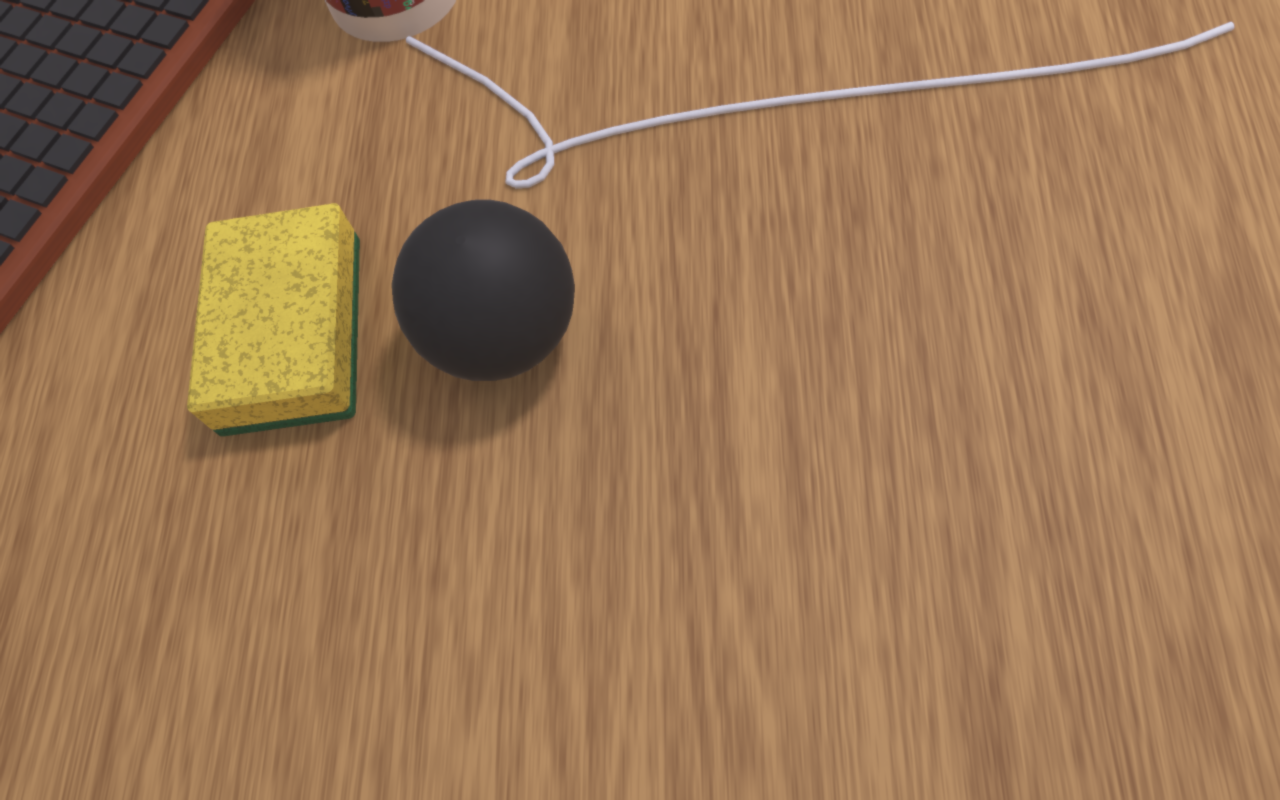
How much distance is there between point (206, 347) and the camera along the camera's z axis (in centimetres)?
39.0

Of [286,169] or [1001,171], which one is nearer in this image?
[1001,171]

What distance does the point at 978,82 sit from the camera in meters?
0.435

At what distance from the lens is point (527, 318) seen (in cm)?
35.4

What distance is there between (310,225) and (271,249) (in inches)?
0.71

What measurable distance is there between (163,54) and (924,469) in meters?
0.388

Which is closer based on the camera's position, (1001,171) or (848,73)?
(1001,171)

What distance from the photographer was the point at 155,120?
0.472 metres

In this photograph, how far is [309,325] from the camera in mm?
389

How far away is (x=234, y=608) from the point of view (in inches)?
14.63

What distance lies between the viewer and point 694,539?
0.364 metres

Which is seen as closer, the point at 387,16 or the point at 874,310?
the point at 874,310

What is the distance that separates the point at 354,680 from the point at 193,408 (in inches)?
4.65

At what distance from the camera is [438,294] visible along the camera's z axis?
1.140ft

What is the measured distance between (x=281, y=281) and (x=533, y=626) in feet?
0.549

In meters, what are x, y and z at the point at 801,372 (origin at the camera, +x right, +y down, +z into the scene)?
(0.061, -0.010, 0.387)

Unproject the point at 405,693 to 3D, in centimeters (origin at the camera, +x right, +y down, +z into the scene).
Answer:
(-8.0, 10.1, 35.2)
